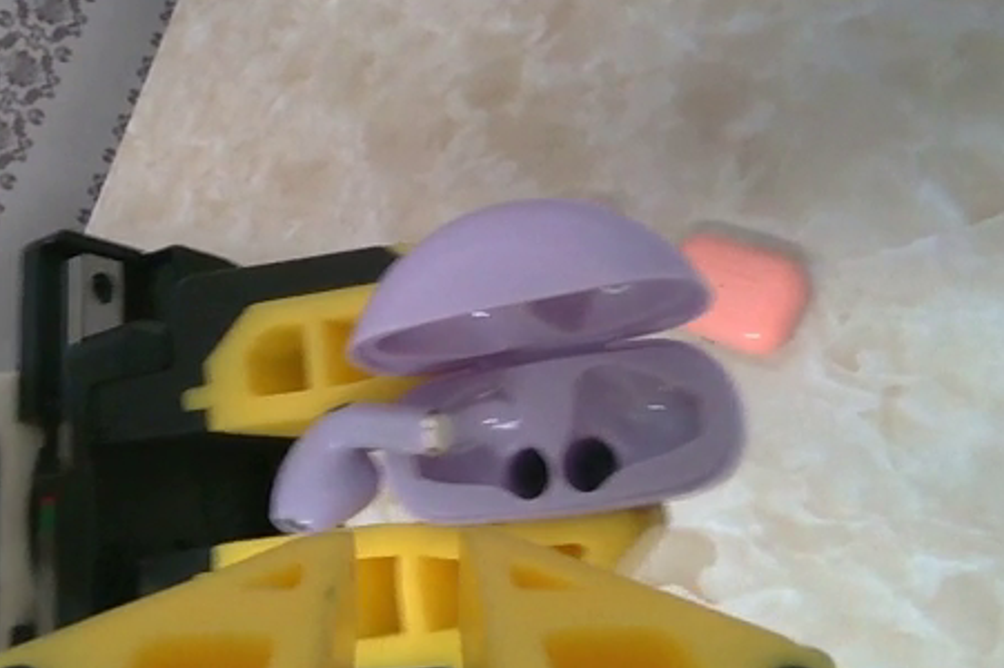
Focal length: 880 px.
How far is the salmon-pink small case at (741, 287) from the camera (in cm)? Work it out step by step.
True size: about 4.6 cm
Endpoints: (727, 346), (753, 243)
Apparent size = sqrt((753 - 727)^2 + (346 - 243)^2) = 106 px
Distance from the camera = focal length * true size / apparent size = 880 * 4.6 / 106 = 38.2 cm
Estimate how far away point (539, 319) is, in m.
0.12
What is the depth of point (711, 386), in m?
0.11
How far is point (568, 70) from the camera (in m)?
0.49
